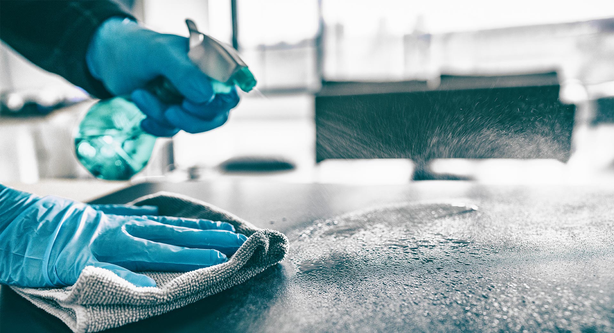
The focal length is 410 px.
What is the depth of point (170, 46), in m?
0.389
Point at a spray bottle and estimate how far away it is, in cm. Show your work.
Position in the image: (123, 118)
Endpoints: (82, 163), (234, 49)
Apparent size = √((234 − 82)² + (163 − 49)²) = 190 px
Real size ≈ 18.9 cm
Distance from the camera = focal length × real size / apparent size = 410 × 18.9 / 190 = 40.8 cm
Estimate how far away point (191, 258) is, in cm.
30.2
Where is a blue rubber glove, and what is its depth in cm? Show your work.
Position in the image: (150, 61)
Endpoints: (96, 33), (222, 124)
Apparent size = √((222 − 96)² + (124 − 33)²) = 155 px
Real size ≈ 15.7 cm
Distance from the camera = focal length × real size / apparent size = 410 × 15.7 / 155 = 41.5 cm
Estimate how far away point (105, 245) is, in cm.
31.2
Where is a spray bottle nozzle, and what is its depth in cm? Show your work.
Position in the image: (218, 60)
Endpoints: (185, 22), (253, 88)
Apparent size = √((253 − 185)² + (88 − 22)²) = 95 px
Real size ≈ 8.1 cm
Distance from the camera = focal length × real size / apparent size = 410 × 8.1 / 95 = 35.0 cm
